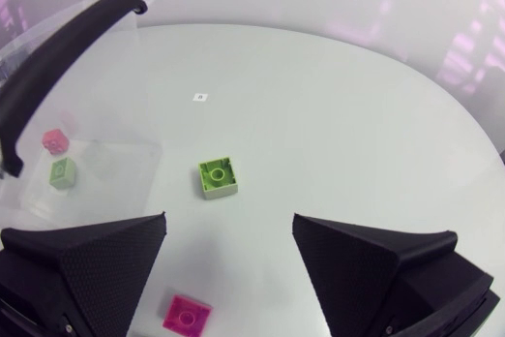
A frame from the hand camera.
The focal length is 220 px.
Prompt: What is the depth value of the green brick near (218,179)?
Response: 0.22 meters

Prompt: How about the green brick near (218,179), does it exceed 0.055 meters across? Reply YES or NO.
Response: NO

